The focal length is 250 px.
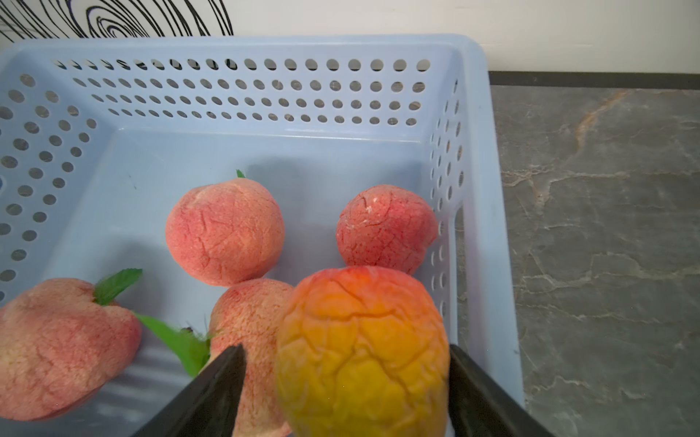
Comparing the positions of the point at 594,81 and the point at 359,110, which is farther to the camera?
the point at 594,81

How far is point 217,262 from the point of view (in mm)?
136

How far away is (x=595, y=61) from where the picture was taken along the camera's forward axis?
0.24 meters

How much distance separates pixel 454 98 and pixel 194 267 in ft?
0.58

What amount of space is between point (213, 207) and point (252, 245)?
2.9 cm

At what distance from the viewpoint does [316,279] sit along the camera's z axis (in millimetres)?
87

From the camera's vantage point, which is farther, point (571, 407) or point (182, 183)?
point (182, 183)

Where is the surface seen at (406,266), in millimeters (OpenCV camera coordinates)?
(36, 26, 139)

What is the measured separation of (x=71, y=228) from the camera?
21.8 centimetres

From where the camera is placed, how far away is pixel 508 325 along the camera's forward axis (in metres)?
0.09

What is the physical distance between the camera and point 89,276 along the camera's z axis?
0.20m

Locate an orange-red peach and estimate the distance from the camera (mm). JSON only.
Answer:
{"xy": [364, 351], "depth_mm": 70}

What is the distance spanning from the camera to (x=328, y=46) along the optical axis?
15.5 centimetres

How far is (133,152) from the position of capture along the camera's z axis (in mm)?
241

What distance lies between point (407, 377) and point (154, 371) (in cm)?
19.2

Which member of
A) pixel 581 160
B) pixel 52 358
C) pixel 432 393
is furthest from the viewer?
pixel 581 160

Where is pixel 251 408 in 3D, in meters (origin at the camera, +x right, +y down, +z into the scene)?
(-0.039, 0.076, 0.104)

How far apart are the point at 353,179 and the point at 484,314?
13.9 cm
